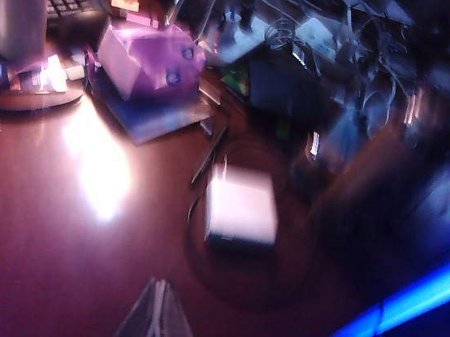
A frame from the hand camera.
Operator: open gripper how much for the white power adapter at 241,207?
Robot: It's about 0.086 m across.
